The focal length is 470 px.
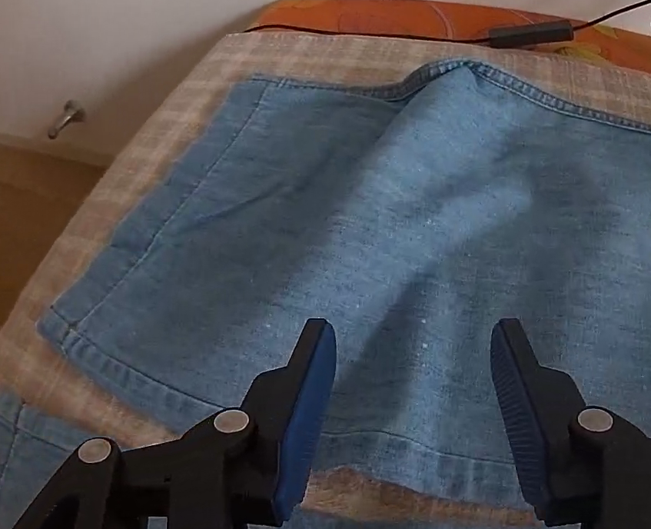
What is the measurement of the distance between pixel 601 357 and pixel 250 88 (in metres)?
0.241

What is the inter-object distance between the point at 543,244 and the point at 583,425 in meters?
0.121

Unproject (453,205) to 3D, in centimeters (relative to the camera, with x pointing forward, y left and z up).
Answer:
(19.1, -5.3, 2.4)

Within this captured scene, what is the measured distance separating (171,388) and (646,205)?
21.4 centimetres

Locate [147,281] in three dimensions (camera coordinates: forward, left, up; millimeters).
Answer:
(195, 77, -9)

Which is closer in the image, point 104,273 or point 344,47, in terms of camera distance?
point 104,273

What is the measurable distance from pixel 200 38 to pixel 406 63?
326mm

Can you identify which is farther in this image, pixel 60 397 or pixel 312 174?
pixel 312 174

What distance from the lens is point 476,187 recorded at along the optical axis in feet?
0.645

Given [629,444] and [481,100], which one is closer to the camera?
[629,444]

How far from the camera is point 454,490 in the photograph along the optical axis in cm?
12.7

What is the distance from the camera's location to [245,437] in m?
0.078

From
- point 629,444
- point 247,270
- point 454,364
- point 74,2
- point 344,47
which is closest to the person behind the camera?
point 629,444

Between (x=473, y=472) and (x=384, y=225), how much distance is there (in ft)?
0.322

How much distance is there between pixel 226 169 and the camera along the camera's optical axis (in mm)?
235

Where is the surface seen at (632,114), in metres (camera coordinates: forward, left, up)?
(0.219, -0.173, 0.083)

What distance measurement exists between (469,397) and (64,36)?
2.320ft

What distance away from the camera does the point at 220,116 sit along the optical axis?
0.865ft

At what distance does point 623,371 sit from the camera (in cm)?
13.9

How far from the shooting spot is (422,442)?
0.136m

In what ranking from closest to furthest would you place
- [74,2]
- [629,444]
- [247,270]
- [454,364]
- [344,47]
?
1. [629,444]
2. [454,364]
3. [247,270]
4. [344,47]
5. [74,2]

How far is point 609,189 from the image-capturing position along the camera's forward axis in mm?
188

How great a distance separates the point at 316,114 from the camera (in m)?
0.252
